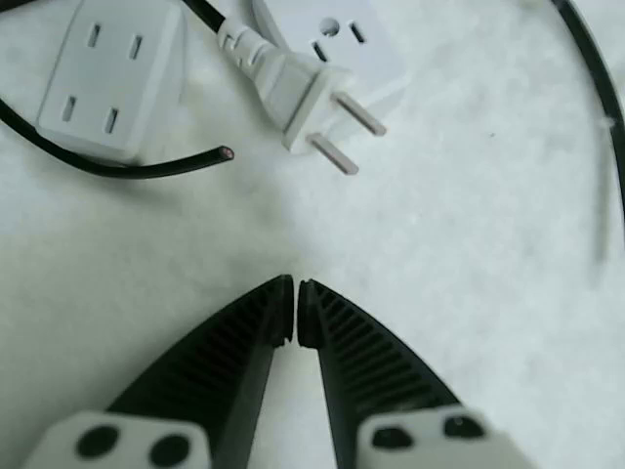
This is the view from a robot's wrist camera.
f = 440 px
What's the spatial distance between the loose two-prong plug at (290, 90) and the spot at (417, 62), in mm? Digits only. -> 46
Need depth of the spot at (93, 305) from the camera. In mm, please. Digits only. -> 131
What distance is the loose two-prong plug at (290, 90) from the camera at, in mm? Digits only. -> 120
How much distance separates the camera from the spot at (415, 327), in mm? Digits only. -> 133
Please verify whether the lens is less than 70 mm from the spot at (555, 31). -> no
